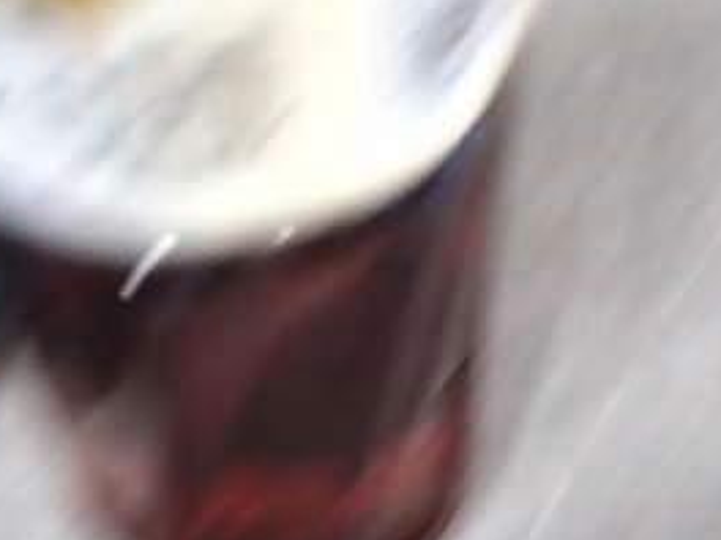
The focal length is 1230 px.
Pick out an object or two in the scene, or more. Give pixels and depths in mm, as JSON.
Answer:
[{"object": "bottle", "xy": [266, 391], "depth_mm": 125}]

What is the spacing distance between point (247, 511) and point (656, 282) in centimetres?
9.5

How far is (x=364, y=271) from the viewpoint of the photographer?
11.1 cm

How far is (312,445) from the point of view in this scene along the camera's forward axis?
137 millimetres

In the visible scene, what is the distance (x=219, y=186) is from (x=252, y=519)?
7.0 centimetres

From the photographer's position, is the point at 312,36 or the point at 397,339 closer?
the point at 312,36

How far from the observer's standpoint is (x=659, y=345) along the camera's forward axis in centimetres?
20.8

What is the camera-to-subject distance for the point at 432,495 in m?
0.170

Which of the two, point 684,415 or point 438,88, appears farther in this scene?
point 684,415

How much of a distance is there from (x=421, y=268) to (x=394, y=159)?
0.068 feet

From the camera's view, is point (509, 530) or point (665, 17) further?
point (665, 17)

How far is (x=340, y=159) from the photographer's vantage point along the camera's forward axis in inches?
3.75

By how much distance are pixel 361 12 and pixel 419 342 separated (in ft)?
0.172

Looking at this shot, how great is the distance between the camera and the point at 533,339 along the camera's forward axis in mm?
209

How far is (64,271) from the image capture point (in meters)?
0.110

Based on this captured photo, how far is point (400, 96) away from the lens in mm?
93

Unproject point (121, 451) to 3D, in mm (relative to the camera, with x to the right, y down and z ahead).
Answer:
(-28, 22, 144)

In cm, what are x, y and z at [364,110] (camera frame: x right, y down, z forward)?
(0.0, -1.2, 9.2)
